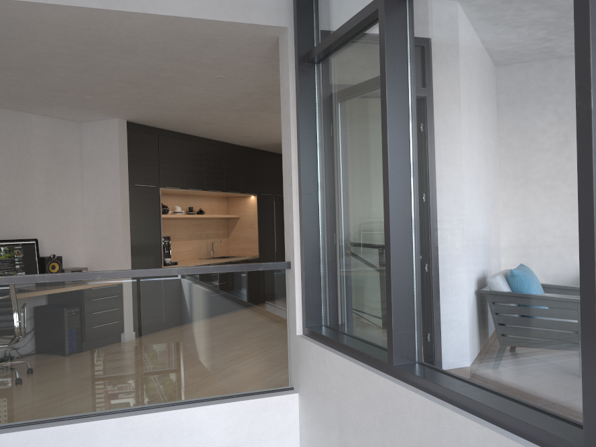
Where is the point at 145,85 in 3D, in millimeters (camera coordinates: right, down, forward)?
(-1429, -1291, 5629)

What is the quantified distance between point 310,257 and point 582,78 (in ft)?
8.25

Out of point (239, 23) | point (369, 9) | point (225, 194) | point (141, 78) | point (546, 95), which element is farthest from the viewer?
point (225, 194)

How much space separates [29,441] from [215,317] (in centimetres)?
130

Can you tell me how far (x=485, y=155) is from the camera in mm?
2365

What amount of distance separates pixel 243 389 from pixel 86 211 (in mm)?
4299

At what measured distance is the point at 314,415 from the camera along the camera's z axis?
377cm

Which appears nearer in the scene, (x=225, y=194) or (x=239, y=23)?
(x=239, y=23)

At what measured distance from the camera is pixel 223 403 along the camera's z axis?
3886mm

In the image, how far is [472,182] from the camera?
245cm

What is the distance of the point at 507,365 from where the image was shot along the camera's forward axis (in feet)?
7.42

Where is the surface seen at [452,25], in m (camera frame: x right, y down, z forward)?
(0.67, -0.85, 2.55)

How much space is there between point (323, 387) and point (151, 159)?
4.99 metres

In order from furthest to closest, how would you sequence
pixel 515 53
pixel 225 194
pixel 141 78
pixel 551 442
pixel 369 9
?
pixel 225 194, pixel 141 78, pixel 369 9, pixel 515 53, pixel 551 442

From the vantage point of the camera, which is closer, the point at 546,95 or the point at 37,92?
the point at 546,95

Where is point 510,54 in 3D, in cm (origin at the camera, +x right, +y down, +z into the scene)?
(79, -63, 221)

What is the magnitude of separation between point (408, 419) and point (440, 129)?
131 cm

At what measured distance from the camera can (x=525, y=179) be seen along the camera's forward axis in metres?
2.15

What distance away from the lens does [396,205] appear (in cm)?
288

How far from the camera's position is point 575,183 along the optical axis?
6.32 ft

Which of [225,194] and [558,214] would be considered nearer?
[558,214]

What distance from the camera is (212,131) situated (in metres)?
8.42

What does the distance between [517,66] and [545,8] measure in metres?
0.22
